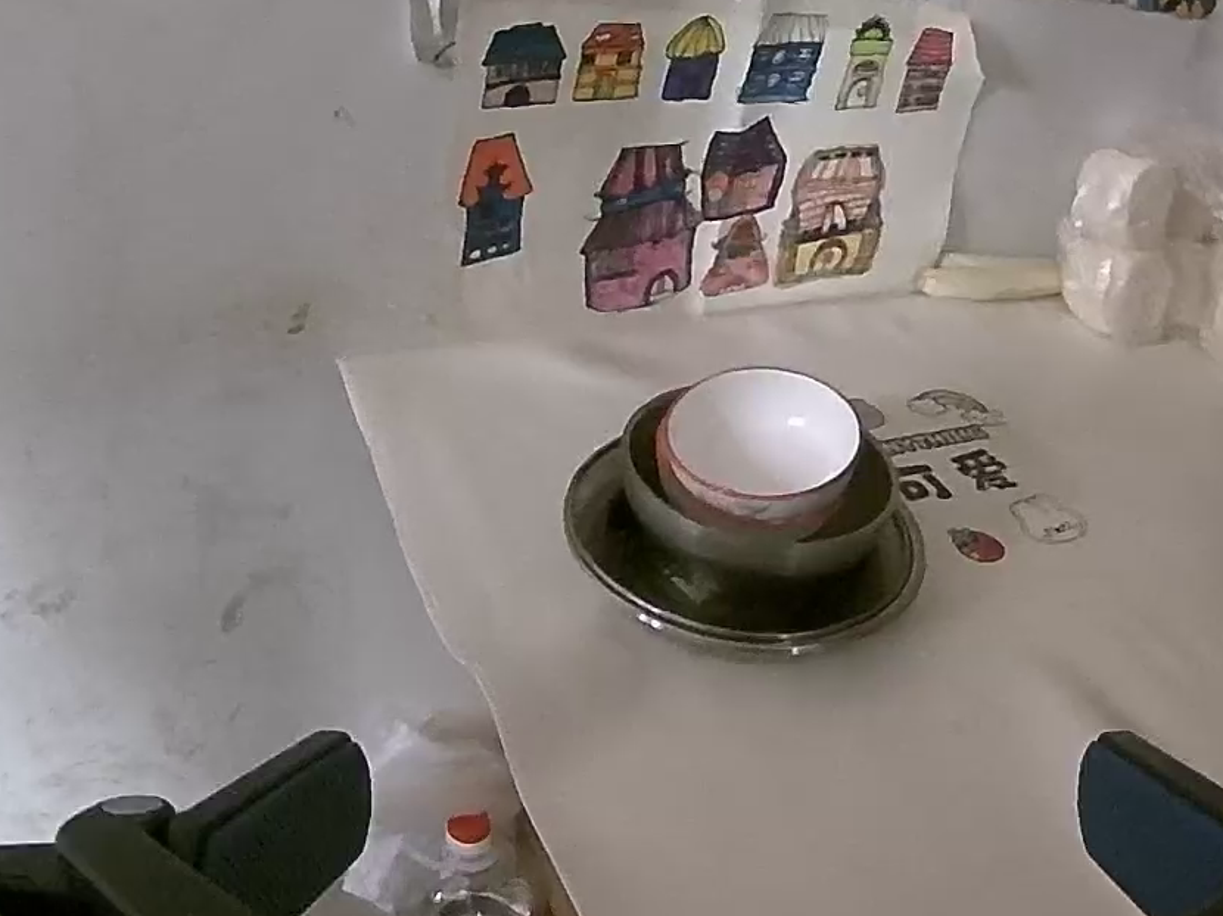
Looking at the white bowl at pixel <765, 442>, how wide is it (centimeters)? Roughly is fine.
About 9 centimeters across.
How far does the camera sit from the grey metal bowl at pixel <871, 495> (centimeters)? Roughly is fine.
The grey metal bowl at pixel <871, 495> sits about 50 centimeters away.
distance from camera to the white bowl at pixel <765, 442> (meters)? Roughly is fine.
The camera is 0.51 meters from the white bowl at pixel <765, 442>.
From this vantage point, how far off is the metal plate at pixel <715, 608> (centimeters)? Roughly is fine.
Roughly 48 centimeters.
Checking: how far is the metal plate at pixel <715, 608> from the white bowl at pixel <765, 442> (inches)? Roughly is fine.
Straight line: 3 inches.
